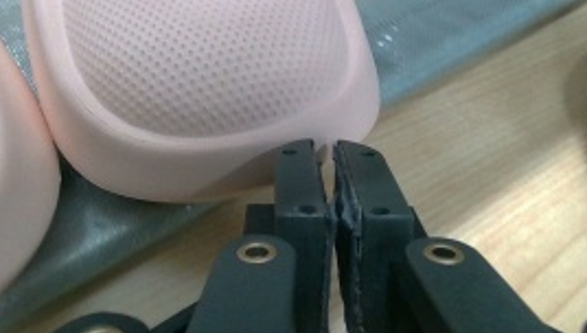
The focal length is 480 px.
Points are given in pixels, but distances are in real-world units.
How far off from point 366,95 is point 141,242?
2.64 inches

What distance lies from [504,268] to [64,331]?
11.6 cm

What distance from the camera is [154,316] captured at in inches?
4.47

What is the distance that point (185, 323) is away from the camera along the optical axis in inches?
2.70

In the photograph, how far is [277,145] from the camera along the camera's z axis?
0.102m

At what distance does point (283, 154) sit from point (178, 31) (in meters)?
0.041

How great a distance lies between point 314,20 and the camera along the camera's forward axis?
110mm

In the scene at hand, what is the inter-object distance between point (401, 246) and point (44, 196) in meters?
0.076

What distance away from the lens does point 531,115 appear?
6.52 inches

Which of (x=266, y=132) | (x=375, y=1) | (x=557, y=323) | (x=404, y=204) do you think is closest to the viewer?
(x=404, y=204)

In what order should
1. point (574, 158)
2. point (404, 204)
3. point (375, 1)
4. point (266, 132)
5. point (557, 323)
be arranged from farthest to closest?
point (375, 1), point (574, 158), point (557, 323), point (266, 132), point (404, 204)

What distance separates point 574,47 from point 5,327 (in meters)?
0.211

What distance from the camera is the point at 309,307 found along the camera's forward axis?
8.0 cm

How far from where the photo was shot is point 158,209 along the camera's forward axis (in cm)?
12.0

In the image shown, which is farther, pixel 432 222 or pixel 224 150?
pixel 432 222

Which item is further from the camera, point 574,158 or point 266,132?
point 574,158

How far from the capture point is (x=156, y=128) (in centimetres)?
10.5

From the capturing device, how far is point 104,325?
0.203ft

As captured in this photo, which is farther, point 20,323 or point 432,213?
point 432,213

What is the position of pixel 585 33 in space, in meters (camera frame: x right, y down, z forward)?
(0.118, -0.053, 0.193)

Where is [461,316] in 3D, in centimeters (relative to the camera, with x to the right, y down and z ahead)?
(2.2, 1.9, 6.0)

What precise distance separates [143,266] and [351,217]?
62mm

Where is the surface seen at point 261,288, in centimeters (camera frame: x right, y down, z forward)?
(-0.4, 1.7, 6.6)
